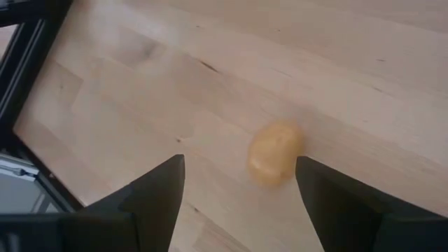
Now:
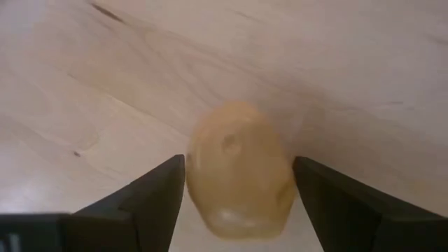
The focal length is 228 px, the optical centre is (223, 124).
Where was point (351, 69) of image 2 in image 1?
[338, 102]
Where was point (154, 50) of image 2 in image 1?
[235, 87]
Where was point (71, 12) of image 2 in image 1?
[192, 66]
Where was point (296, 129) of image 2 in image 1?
[309, 132]
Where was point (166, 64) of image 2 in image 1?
[241, 95]
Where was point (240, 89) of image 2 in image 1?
[279, 110]
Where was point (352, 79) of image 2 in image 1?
[338, 107]
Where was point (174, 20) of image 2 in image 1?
[248, 73]
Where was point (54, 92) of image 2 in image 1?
[173, 106]
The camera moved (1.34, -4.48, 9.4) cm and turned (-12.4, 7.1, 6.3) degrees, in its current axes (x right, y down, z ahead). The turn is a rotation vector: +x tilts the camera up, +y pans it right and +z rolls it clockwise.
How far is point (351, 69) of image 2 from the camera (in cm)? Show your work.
In image 1: (338, 102)
Lens distortion: small
With the camera's turn undone = (338, 102) rotated by (12.4, -7.1, -6.3) degrees = (303, 42)
Shift in x = 303 - 351 = -48 px
Pixels from centre = 303 - 223 = 80 px
Depth = (focal length · move right - pixels from centre · move ahead) / shift = (228 · 1.34 - 80 · 9.4) / (-48) = (305.52 - 752) / (-48) = -446.48 / (-48) = 9.3 cm
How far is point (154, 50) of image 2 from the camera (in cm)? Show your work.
In image 1: (235, 87)
Lens distortion: small
With the camera's turn undone = (235, 87) rotated by (12.4, -7.1, -6.3) degrees = (199, 34)
Shift in x = 199 - 154 = 45 px
Pixels from centre = 199 - 223 = -24 px
Depth = (focal length · move right - pixels from centre · move ahead) / shift = (228 · 1.34 - (-24) · 9.4) / 45 = (305.52 - (-225.6)) / 45 = 531.12 / 45 = 11.8 cm
